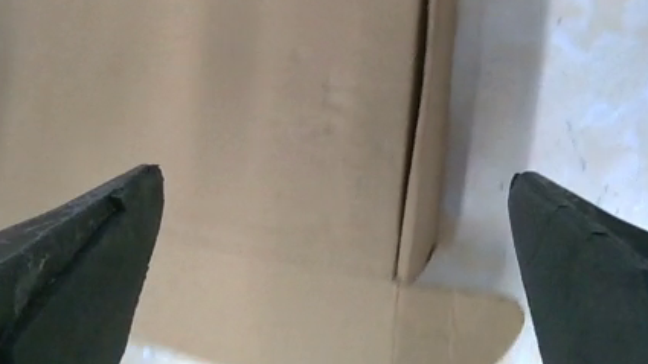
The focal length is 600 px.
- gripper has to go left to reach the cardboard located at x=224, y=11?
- Yes
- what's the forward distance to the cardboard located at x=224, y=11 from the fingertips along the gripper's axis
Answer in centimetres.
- Estimated 12.0 cm.
